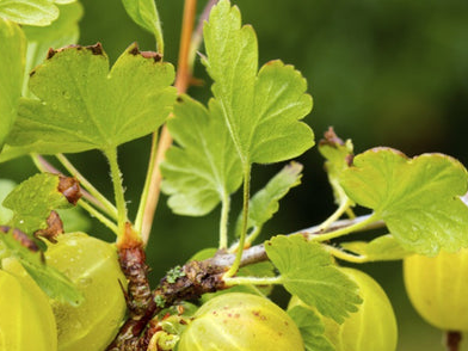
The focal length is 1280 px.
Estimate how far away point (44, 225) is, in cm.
18.3
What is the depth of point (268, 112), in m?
0.194
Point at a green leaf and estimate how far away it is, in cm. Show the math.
Position in the image: (93, 100)
Endpoints: (16, 122), (172, 80)
Span in the image = sqrt((172 - 16)^2 + (122 - 80)^2) = 162 px
Actual span ≈ 2.4 cm
Depth = focal length * actual span / span in the image = 1280 * 2.4 / 162 = 19.0 cm
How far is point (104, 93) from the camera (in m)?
0.188
